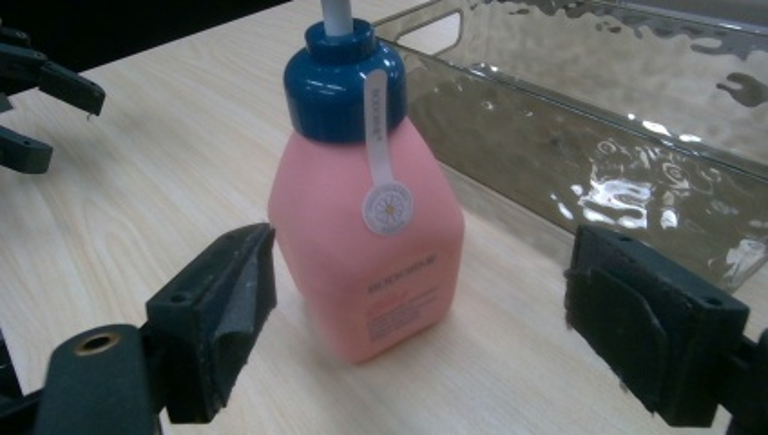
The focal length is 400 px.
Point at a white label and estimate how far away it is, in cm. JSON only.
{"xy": [388, 205], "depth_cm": 12.9}
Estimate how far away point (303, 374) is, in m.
0.19
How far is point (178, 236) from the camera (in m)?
0.25
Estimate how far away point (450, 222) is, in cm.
14.8
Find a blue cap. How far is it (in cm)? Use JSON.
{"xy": [328, 67], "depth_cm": 11.1}
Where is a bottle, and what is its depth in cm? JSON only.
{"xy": [366, 218], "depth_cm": 12.8}
